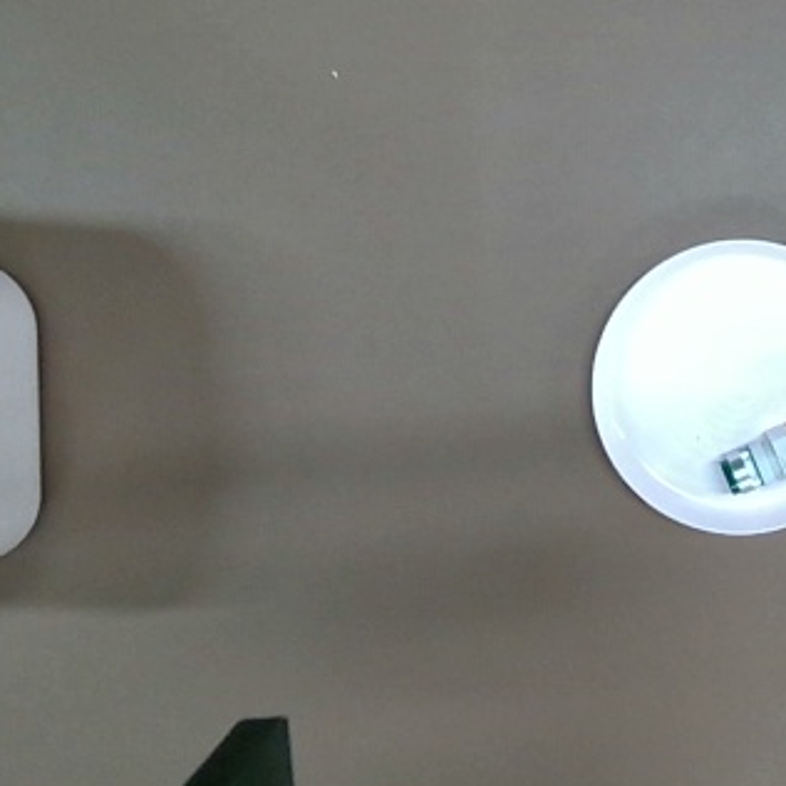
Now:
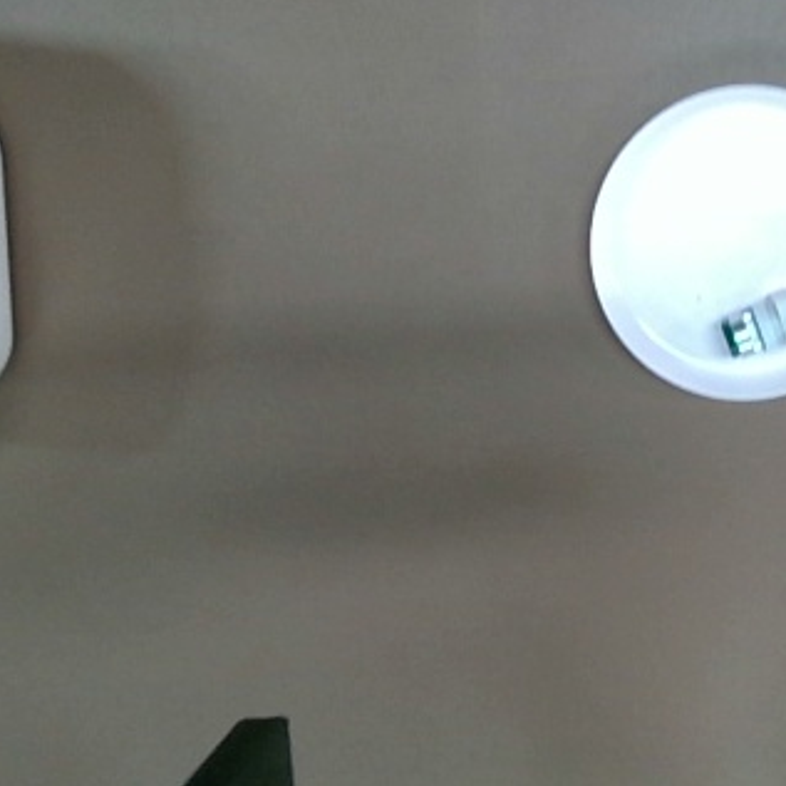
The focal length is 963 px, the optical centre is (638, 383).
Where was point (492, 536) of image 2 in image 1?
[505, 678]
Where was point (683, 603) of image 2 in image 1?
[697, 740]
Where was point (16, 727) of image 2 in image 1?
out of view
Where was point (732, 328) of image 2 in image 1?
[731, 466]
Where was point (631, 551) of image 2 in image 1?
[643, 689]
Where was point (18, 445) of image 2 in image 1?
[42, 603]
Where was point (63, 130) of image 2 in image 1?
[95, 302]
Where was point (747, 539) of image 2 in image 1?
[757, 672]
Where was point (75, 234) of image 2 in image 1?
[103, 398]
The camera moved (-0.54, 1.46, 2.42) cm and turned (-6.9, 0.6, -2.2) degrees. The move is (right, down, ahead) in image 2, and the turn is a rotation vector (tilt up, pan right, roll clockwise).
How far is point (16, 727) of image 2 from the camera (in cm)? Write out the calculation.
Match in image 1: out of view, so can't triangulate
Depth by eye ≈ 67.5 cm
